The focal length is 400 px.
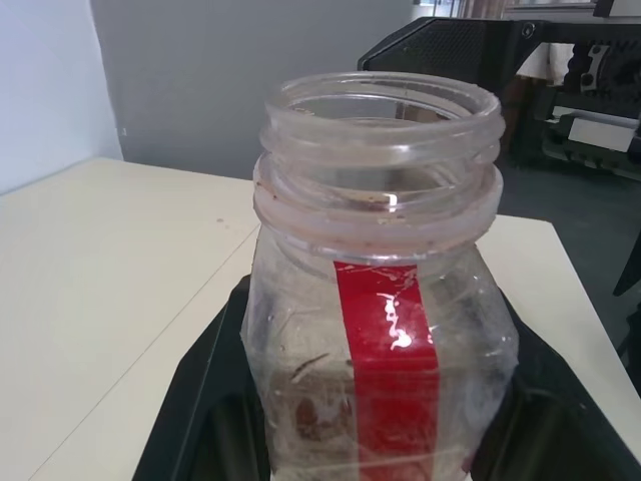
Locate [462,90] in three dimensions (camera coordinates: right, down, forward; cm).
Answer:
(2.5, -2.7, 7.1)

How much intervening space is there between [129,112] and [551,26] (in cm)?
75.5

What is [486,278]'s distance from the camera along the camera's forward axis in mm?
68

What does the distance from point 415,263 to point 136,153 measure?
2.653 ft

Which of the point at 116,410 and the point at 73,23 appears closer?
the point at 116,410

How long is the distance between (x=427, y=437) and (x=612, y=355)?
1.214 ft

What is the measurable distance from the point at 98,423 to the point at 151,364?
0.06 metres

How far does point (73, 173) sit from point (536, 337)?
75.3 cm

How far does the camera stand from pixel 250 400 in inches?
2.37

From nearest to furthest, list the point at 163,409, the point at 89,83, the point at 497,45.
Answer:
1. the point at 163,409
2. the point at 497,45
3. the point at 89,83

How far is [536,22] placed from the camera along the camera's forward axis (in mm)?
121

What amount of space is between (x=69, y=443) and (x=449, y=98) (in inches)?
11.77

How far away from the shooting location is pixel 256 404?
2.41 inches

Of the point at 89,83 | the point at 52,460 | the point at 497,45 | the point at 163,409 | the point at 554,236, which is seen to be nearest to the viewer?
the point at 163,409

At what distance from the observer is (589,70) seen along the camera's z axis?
0.390 feet

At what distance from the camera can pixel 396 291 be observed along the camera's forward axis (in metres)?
0.06

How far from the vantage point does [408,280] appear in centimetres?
6.3

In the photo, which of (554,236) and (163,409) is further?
(554,236)

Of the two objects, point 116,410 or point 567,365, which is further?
point 116,410

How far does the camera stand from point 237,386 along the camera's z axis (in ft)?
0.20

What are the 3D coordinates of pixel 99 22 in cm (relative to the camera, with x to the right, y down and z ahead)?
(-37.4, -37.0, 64.9)

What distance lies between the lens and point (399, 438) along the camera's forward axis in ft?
0.20

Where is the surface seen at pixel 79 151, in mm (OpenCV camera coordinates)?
(-429, -160, 685)
